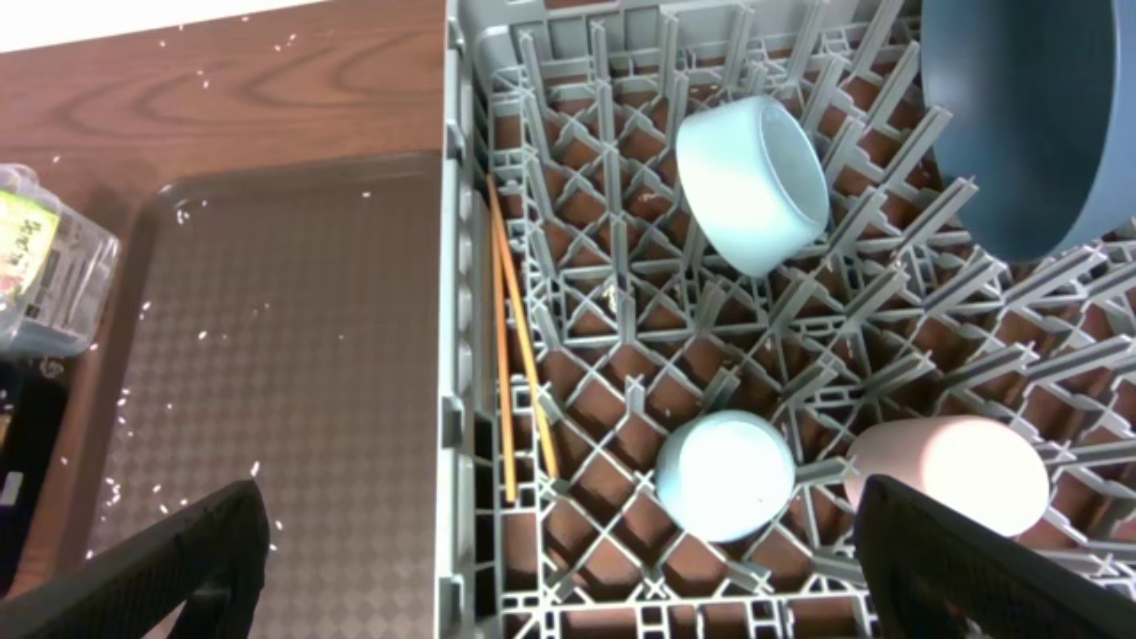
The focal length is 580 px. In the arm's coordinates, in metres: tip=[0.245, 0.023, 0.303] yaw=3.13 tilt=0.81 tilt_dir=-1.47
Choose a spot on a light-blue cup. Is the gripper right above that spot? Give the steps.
Light-blue cup: pixel (751, 174)
Where the gripper would land: (618, 539)
Error right in the picture ≈ 0.086 m
Error up in the picture ≈ 0.196 m
Picture right, in the arm's axes = (cos(yaw), sin(yaw)) = (cos(3.13), sin(3.13)) = (-1.000, 0.012)
Picture up, in the arm's axes = (-sin(yaw), cos(yaw)) = (-0.012, -1.000)
Move = error right · picture right + error up · picture up = 0.086 · (-1.000, 0.012) + 0.196 · (-0.012, -1.000) = (-0.088, -0.195) m
Target = tip + move = (0.245, 0.023) + (-0.088, -0.195) = (0.157, -0.172) m
Distance to move = √((-0.088)² + (-0.195)²) = 0.214 m
Lined up (within 0.02 m)? 0.214 ≥ 0.02, so no
